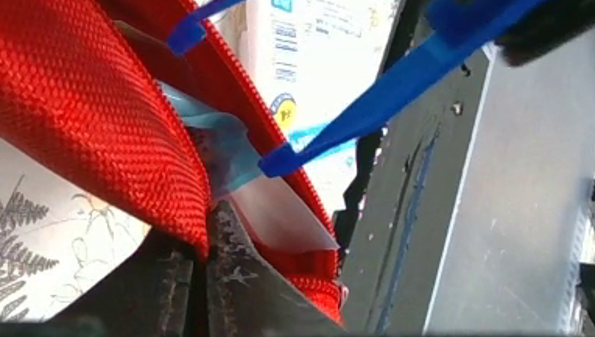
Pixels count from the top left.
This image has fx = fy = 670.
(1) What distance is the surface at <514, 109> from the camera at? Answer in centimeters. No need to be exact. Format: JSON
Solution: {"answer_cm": 62}
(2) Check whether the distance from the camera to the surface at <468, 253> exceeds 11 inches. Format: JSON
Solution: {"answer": true}
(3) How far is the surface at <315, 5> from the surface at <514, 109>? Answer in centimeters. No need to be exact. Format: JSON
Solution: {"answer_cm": 35}
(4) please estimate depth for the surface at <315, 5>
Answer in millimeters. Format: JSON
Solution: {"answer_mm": 316}
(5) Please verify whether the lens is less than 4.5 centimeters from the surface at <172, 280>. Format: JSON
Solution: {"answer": false}
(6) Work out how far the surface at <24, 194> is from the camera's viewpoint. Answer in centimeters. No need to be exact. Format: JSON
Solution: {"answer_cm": 22}
